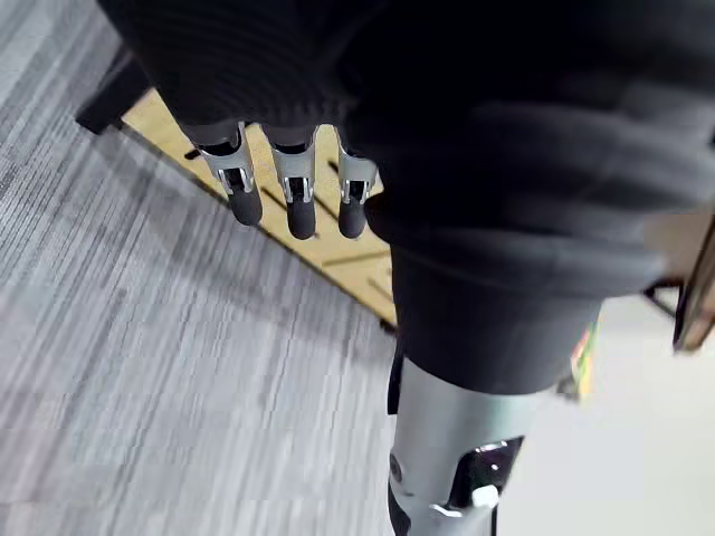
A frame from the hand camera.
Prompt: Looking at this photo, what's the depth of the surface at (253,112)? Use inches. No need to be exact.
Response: I'd say 3 inches.

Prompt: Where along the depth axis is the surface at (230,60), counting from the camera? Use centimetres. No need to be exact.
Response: I'd say 7 centimetres.

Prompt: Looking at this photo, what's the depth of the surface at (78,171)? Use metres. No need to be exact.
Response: Roughly 0.59 metres.

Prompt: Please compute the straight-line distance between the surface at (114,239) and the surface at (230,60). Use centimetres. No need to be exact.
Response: The distance is about 71 centimetres.

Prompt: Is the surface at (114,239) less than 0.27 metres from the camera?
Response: no

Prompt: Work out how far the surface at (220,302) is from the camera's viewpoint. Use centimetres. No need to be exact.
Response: Roughly 80 centimetres.

